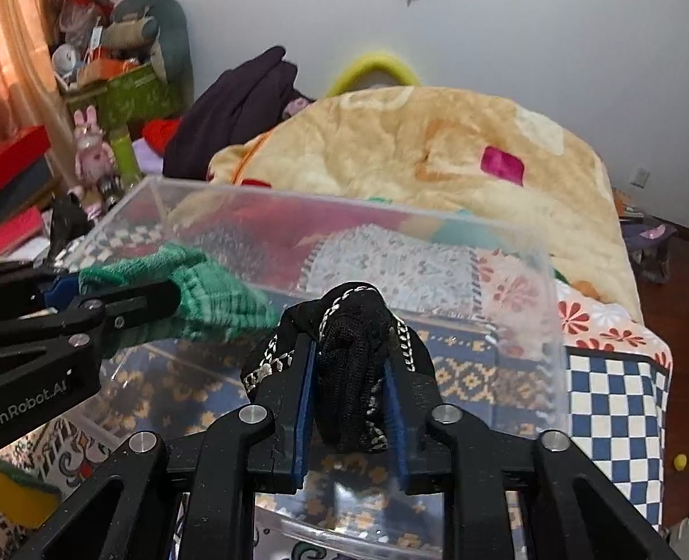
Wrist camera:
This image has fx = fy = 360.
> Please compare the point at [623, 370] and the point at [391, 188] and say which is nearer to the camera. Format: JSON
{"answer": "point at [623, 370]"}
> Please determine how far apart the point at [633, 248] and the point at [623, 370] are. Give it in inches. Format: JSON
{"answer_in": 48.8}
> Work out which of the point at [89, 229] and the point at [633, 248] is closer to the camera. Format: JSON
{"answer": "point at [89, 229]"}
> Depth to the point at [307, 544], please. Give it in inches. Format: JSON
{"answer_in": 5.4}
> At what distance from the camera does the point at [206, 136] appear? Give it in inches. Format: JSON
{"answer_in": 27.6}
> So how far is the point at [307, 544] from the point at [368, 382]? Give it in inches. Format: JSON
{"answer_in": 4.0}
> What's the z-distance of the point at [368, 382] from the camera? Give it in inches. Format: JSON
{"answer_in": 4.3}
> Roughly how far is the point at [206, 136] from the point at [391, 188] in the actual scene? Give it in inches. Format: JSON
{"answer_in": 17.0}
